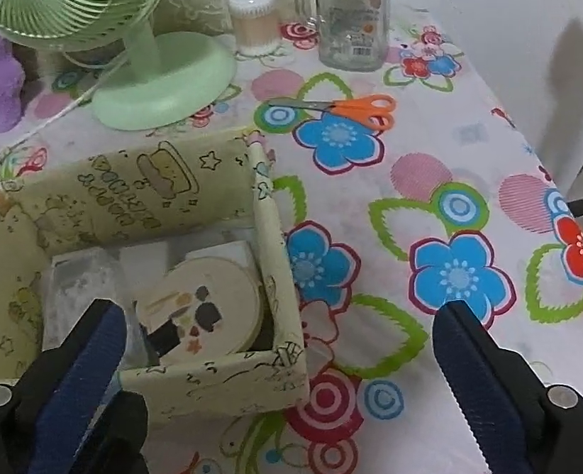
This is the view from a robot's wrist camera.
Point x=318, y=98 and point x=487, y=160: which is further from the camera?
Answer:
Point x=318, y=98 is further away.
Of the two, point x=377, y=355 and point x=478, y=88, which one is farther back?
Answer:
Point x=478, y=88.
How far does point x=420, y=272 lie from the point of view of this shot?
Answer:
It's about 30.6 cm away.
Is it the case that point x=535, y=301 lies farther from the camera than point x=415, y=132? Write 1 for yes and 0 for no.
Answer:
0
What is the direct line distance between point x=535, y=301 and point x=318, y=98?
Answer:
I'd say 28.3 cm.
Measure point x=415, y=132 to point x=478, y=88, straight line.
Answer:
approx 10.9 cm
Estimate the true distance between point x=487, y=160 and point x=420, y=272.
Answer:
Somewhere around 13.6 cm.
